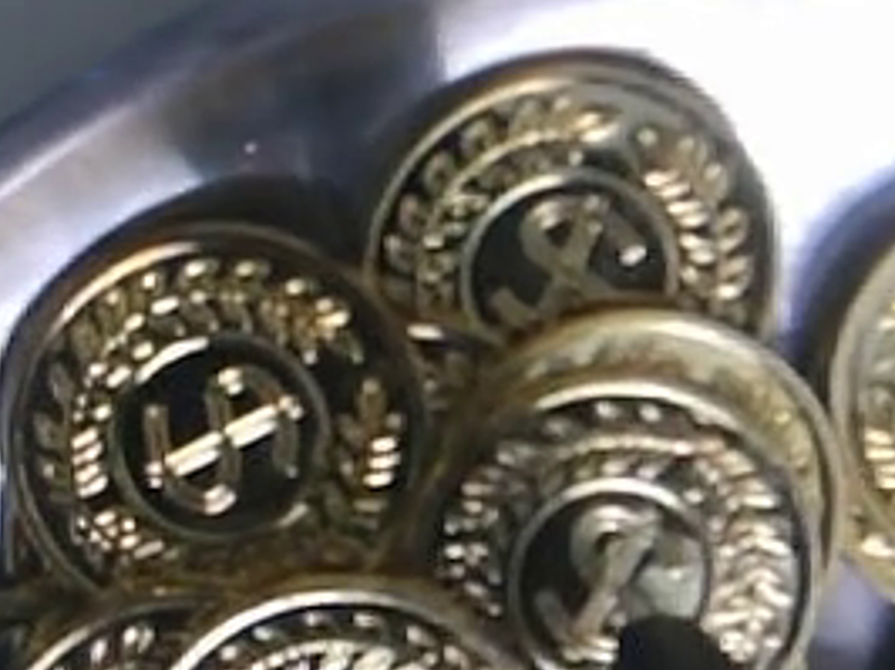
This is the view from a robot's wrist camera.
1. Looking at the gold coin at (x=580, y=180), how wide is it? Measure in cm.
2 cm
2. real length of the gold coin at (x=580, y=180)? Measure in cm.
3 cm
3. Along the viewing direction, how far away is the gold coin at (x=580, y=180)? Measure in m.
0.13 m
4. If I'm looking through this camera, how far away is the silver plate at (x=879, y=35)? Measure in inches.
5 in
